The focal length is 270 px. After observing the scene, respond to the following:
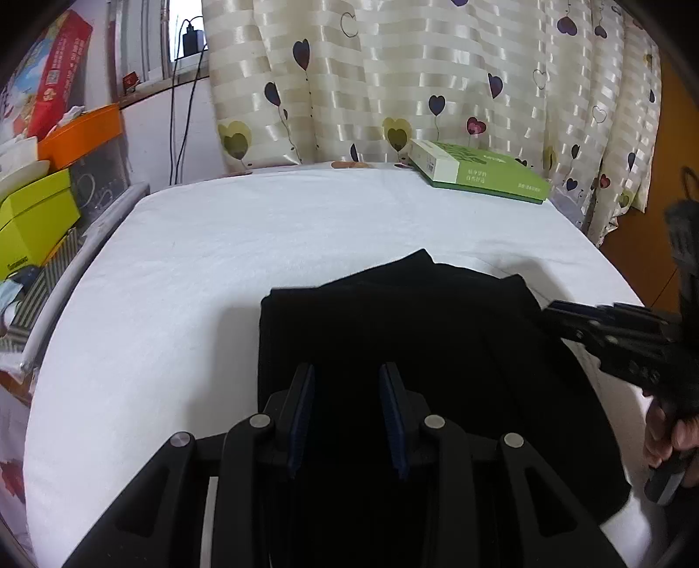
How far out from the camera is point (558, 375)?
13.7cm

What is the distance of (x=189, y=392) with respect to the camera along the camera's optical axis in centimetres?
13.9

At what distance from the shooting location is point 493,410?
0.125 meters

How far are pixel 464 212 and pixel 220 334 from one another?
31.0 cm

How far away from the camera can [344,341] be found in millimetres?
134

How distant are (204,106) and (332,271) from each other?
1.575ft

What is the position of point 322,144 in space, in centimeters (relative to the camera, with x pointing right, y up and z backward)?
(-4.1, 27.9, -42.3)

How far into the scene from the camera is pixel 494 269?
0.232m

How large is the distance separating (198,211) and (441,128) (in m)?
0.482

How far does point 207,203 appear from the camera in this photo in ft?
0.999

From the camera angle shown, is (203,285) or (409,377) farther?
(203,285)

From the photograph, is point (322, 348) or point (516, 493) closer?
point (516, 493)

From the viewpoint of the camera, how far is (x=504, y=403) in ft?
0.418

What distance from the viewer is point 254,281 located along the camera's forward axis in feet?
0.681

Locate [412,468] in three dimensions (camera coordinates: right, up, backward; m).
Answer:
(0.019, -0.048, -0.065)

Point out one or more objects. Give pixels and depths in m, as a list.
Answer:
- white-covered tabletop [197, 271]: 0.214 m
- green box [476, 173]: 0.338 m
- heart-patterned curtain [415, 74]: 0.360 m
- black pants [393, 350]: 0.139 m

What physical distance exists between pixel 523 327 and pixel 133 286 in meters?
0.334

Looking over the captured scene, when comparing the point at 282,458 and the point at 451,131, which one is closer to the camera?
the point at 282,458
